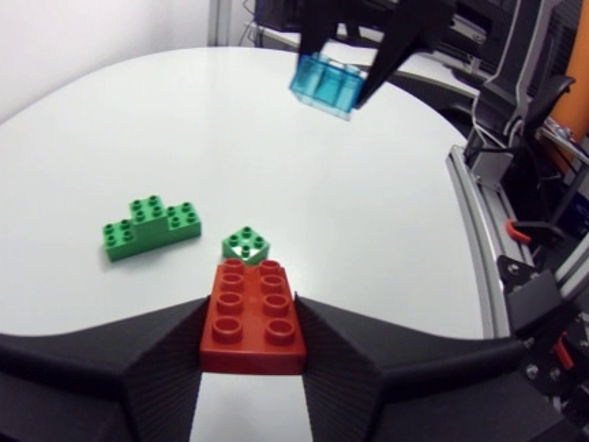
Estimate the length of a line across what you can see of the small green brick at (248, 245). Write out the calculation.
True size ≈ 3.9 cm
Edges: (226, 239), (268, 252)
Apparent size = √((268 − 226)² + (252 − 239)²) = 44 px
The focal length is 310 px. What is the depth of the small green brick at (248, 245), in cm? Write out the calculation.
Distance = focal length × true size / apparent size = 310 × 3.9 / 44 = 27.5 cm
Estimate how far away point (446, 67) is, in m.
1.317
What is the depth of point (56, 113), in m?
0.505
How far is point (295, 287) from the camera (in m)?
0.272
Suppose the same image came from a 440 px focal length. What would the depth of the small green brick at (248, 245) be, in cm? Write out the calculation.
Distance = focal length × true size / apparent size = 440 × 3.9 / 44 = 39.0 cm
